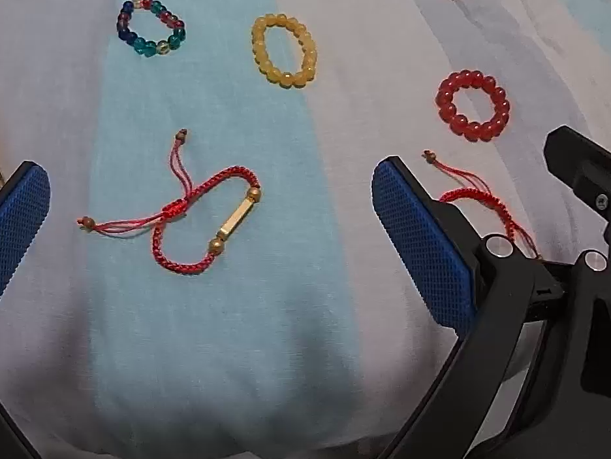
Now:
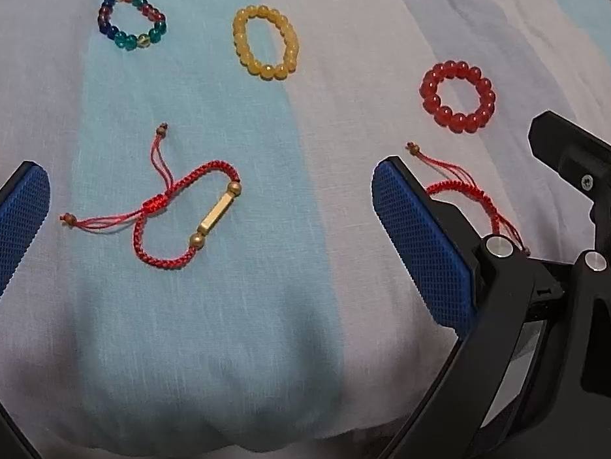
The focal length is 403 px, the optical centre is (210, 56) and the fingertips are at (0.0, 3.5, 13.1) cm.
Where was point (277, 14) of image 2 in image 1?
[296, 22]
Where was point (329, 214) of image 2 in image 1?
[345, 212]
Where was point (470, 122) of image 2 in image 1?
[485, 131]
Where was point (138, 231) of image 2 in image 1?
[157, 235]
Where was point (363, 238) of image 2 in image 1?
[378, 237]
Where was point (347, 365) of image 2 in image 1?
[361, 369]
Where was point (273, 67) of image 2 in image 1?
[292, 75]
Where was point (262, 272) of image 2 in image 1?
[279, 271]
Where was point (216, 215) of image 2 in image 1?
[236, 220]
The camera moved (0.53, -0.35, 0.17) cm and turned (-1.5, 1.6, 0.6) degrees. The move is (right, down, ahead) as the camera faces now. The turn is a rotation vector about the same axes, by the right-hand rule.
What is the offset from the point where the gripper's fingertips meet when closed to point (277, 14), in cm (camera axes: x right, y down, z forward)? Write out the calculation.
Match in image 1: (296, 22)
Lens distortion: small
Without the rotation = (296, 22) rotated by (1.5, -1.6, -0.6) degrees = (284, 11)
Disparity in x = 284 - 277 = 7 px, too small to triangulate
Estimated depth ~ 32.9 cm
Right of the camera = (x - centre x) * depth / focal length = (277 - 210) * 32.9 / 403 = 5.5 cm
Down from the camera = (y - centre y) * depth / focal length = (14 - 56) * 32.9 / 403 = -3.4 cm
Offset = (right, down, depth) - fingertips = (5.5, -3.4, 32.9) - (0.0, 3.5, 13.1) = (5.5, -6.9, 19.8) cm
Between the fingers? no
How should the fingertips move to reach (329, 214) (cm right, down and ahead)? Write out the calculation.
Match in image 1: (345, 212)
Lens distortion: too large to triangulate
Estimated depth ~ 21.4 cm
Right of the camera ~ 6.9 cm
Down from the camera ~ 9.1 cm
Offset = (right, down, depth) - fingertips = (6.9, 9.1, 21.4) - (0.0, 3.5, 13.1) = (6.9, 5.6, 8.3) cm
Between the fingers? no
